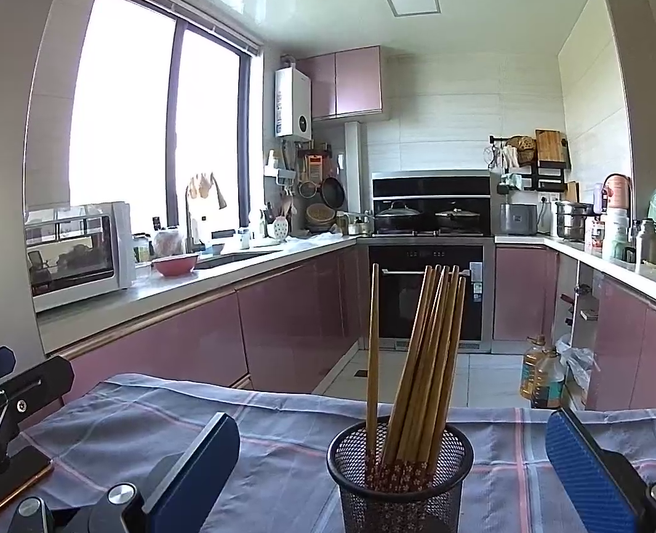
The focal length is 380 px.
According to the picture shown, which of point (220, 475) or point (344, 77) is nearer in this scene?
point (220, 475)

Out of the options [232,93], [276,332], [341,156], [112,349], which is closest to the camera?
[112,349]

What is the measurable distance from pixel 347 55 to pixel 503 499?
3079 millimetres

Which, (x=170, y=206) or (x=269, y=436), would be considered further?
(x=170, y=206)

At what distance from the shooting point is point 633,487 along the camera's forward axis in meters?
0.05

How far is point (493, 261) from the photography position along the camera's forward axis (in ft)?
7.36

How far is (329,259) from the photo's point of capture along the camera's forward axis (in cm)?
220.8

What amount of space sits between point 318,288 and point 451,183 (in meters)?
1.39

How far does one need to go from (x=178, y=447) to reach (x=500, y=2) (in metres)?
2.59

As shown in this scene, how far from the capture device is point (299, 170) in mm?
2890

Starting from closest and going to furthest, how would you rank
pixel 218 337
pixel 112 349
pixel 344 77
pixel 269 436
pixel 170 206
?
pixel 269 436
pixel 112 349
pixel 218 337
pixel 170 206
pixel 344 77

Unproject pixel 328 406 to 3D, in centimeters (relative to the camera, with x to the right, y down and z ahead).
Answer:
(-0.3, 16.7, 43.4)

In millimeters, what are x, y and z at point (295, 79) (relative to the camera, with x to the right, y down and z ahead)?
(-287, -1390, 2573)

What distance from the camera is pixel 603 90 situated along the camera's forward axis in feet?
5.04

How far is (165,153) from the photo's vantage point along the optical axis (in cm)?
182.2

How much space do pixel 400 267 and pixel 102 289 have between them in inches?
75.66

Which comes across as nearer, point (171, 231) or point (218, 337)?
point (218, 337)

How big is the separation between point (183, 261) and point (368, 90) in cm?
208.7

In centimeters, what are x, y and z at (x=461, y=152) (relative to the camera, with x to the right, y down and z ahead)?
(101.1, -91.6, 275.0)

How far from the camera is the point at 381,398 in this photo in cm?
189.8

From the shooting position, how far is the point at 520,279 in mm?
2195

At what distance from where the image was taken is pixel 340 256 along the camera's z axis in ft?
7.80

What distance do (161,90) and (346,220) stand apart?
1696mm
